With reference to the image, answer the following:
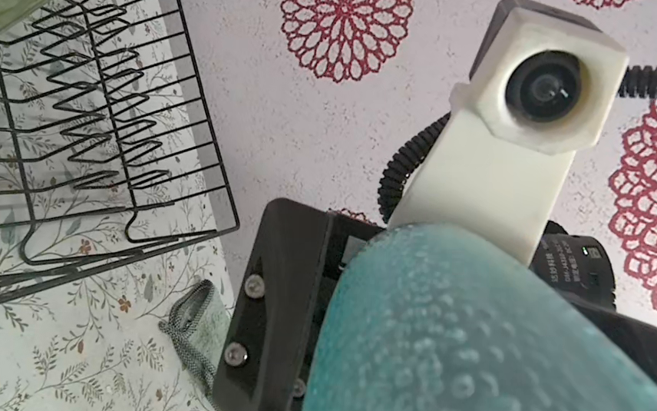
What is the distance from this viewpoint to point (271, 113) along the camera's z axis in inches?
33.27

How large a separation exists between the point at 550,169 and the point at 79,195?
0.487 m

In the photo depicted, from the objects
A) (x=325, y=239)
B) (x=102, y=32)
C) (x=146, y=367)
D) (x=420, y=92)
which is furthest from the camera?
(x=420, y=92)

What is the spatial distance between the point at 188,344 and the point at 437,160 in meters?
0.536

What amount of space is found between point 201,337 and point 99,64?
33.1cm

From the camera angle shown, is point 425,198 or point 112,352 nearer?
point 425,198

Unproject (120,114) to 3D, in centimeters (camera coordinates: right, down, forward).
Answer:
(-26.0, -10.6, 62.6)

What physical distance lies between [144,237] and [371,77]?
1.339ft

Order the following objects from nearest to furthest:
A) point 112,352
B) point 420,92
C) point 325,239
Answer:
point 325,239
point 112,352
point 420,92

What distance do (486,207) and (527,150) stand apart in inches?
0.83

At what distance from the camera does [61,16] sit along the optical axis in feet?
1.842

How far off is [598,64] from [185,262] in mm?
617

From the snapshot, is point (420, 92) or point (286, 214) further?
point (420, 92)

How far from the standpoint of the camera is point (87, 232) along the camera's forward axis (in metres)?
0.522

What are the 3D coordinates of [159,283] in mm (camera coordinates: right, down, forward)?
(-210, 89, 622)

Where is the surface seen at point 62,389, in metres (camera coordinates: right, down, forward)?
(-0.237, 0.152, 0.445)

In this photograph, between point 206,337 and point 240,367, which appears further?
point 206,337

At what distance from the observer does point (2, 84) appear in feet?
1.510

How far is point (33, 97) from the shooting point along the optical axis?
0.483 metres

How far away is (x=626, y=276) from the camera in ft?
2.427

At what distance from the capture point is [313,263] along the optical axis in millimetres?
141

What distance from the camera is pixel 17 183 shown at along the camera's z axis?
44.8cm

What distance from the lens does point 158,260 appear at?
2.077ft
